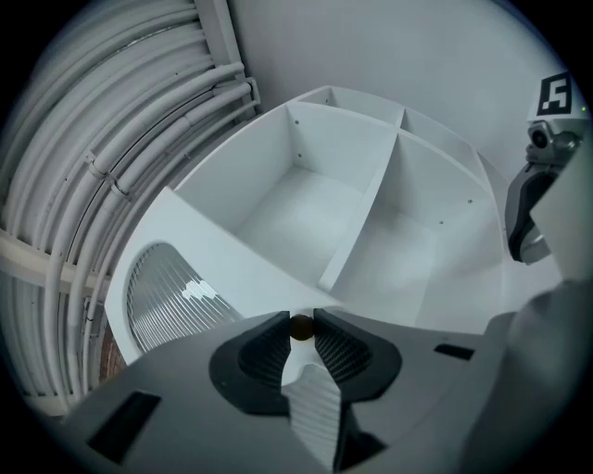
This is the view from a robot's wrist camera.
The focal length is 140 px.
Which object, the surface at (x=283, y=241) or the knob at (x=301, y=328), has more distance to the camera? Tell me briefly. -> The more distant is the surface at (x=283, y=241).
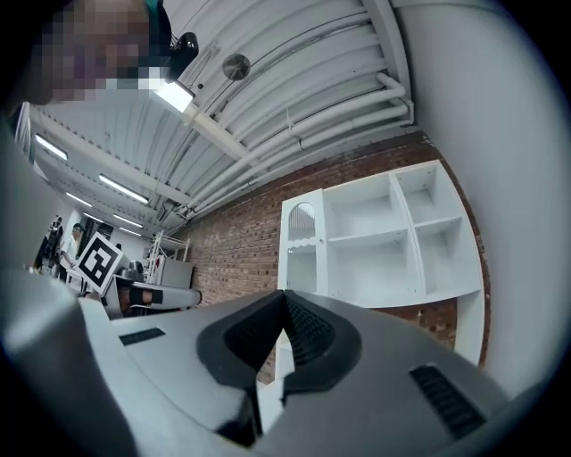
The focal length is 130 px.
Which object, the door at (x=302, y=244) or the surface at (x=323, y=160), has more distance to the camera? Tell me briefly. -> The more distant is the surface at (x=323, y=160).
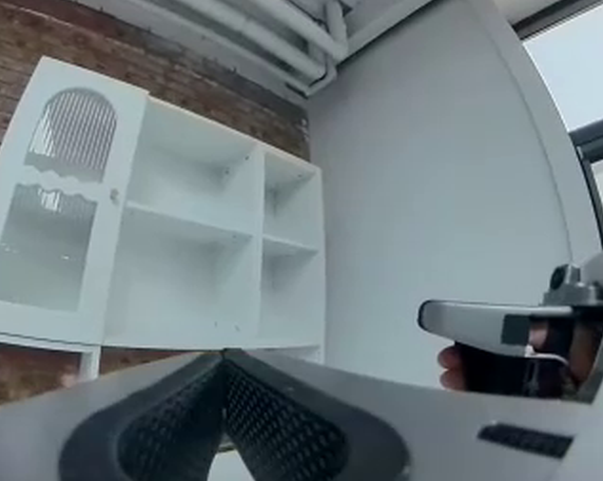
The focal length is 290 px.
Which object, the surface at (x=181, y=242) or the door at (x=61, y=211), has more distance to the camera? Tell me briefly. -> The more distant is the surface at (x=181, y=242).
